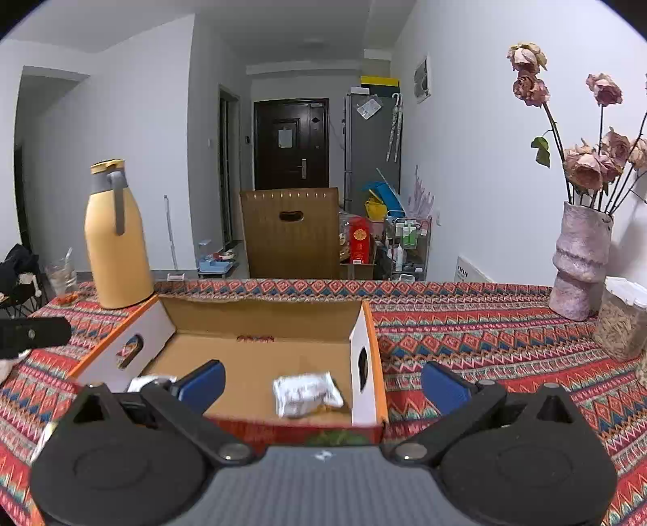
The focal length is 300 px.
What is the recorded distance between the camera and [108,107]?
2022 mm

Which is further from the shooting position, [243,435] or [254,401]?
[254,401]

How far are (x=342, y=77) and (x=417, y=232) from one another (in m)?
3.453

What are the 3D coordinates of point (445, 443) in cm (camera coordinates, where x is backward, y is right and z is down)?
(-5.8, 2.7, 3.4)

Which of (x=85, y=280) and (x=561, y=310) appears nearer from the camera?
(x=561, y=310)

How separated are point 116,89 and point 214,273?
227.8 centimetres

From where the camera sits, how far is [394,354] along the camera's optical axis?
0.410 metres

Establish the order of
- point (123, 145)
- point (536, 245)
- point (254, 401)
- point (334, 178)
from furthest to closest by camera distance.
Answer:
point (334, 178), point (123, 145), point (536, 245), point (254, 401)

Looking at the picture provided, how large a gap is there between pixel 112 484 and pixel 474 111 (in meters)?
1.586

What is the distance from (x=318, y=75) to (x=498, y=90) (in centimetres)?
385.1

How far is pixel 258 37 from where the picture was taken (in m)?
2.618

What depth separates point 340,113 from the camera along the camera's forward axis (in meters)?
4.034

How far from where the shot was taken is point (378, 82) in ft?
8.278

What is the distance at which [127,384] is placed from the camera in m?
0.312

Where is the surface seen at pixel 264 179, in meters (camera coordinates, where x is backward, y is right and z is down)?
(-4.495, -0.960, -1.783)

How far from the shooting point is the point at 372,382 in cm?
26.9

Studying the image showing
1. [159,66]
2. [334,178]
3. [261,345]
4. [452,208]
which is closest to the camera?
[261,345]

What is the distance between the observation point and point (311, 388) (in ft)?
1.010

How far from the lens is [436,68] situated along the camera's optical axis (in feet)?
4.771

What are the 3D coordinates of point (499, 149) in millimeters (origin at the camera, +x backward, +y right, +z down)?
(-965, 703, -573)

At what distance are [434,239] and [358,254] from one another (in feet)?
1.688

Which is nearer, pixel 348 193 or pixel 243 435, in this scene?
pixel 243 435

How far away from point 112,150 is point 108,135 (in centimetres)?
18.2
